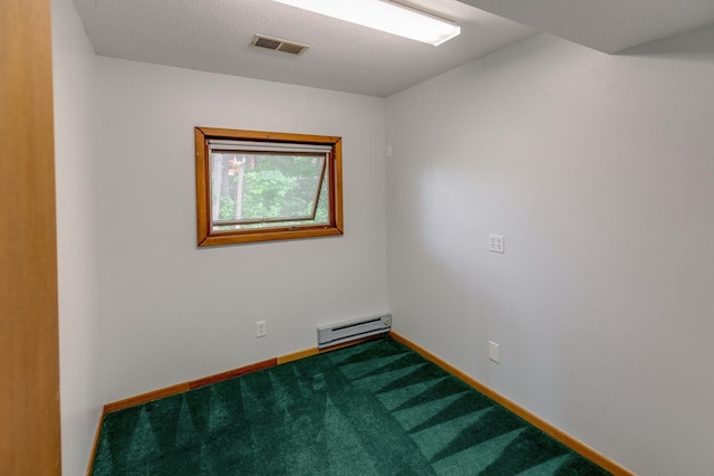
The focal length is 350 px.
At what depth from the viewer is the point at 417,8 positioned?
1771 mm

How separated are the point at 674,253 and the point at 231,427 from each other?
8.42 ft

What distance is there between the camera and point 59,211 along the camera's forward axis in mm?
1429

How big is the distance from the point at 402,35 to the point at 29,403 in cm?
217

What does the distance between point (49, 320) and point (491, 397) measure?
256 cm

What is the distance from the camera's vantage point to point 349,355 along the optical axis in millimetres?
3148

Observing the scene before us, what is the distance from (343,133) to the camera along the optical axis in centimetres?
321

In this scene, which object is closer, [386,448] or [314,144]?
[386,448]

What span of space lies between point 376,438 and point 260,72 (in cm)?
264

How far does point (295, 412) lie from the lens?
7.70ft

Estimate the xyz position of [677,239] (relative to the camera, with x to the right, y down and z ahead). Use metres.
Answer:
(1.43, 0.01, 1.56)

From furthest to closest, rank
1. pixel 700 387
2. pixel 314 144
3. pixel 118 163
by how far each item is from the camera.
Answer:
1. pixel 314 144
2. pixel 118 163
3. pixel 700 387

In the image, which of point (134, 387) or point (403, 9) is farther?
point (134, 387)

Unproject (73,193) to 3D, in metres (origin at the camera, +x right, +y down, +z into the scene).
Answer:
(-1.33, -0.21, 1.65)

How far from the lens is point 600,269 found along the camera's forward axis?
1845 mm

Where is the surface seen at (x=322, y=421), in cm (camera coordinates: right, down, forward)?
(-22, 118, 225)

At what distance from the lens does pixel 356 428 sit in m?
2.18

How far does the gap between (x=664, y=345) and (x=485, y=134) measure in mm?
1542

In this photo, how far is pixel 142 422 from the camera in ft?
7.42

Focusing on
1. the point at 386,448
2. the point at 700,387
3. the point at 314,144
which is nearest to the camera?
the point at 700,387

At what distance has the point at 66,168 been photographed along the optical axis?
5.02ft

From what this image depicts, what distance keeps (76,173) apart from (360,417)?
2113mm
